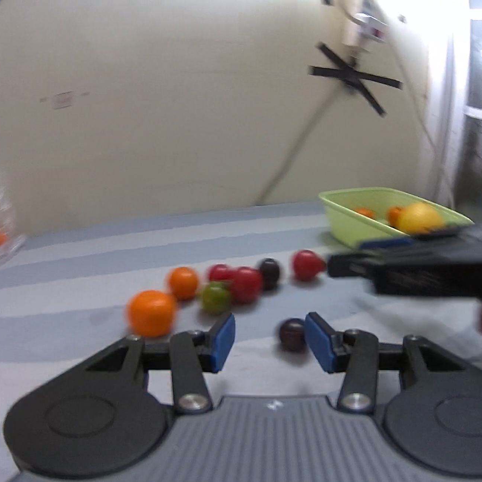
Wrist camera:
Would lifting the light green basket at (353, 228) straight up in the picture leave it on the left side of the image?
no
If you stuck a marker halfway between the lemon at (419, 218) and the green tomato at (215, 297), which side of the marker would the green tomato at (215, 297) be on, left or right?
left
If someone named the wrong side of the lemon at (419, 218) for the green tomato at (215, 297) from the camera's view, which side would a correction say: left or right?
left
